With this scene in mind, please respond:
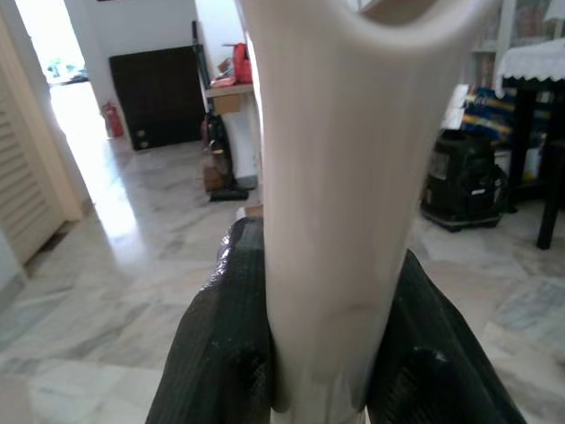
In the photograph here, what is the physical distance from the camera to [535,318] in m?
1.110

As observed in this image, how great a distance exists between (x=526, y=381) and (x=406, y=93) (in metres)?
1.187

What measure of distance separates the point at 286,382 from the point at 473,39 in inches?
2.53

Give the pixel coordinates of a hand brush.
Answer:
(330, 177)

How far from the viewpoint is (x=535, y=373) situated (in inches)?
38.04

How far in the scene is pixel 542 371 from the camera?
96.7cm

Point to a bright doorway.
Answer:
(57, 60)

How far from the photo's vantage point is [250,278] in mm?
66

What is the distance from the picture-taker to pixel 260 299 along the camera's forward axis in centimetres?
6.2

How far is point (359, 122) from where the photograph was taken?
0.054 m

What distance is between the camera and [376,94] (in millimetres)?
52

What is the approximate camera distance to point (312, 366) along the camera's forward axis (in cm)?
6.1

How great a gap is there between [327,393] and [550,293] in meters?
1.451

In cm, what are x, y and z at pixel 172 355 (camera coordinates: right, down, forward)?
(-1.8, 2.4, 6.0)

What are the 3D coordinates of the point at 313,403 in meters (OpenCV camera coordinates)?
(0.006, 0.035, 0.066)

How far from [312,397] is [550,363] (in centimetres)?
122.3
